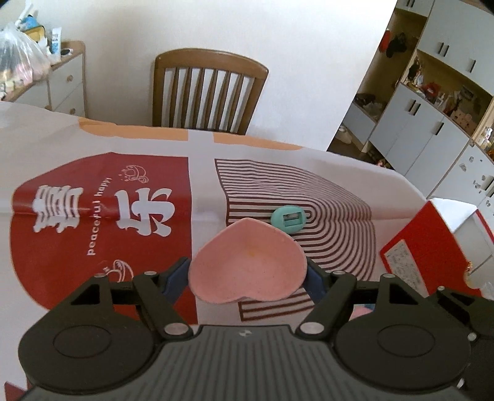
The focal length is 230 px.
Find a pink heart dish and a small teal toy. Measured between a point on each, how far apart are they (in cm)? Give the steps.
Pink heart dish: at (253, 261), depth ≈ 14.1 cm
Small teal toy: at (290, 219), depth ≈ 24.6 cm
Offset in the image plane ≈ 4.9 cm
Depth offset = 24.6 - 14.1 = 10.5 cm
Straight-line distance = sqrt(offset in the image plane^2 + depth offset^2) = sqrt(4.9^2 + 10.5^2) = 11.6 cm
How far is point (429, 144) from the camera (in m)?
1.518
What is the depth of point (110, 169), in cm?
23.9
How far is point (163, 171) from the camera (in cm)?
26.4
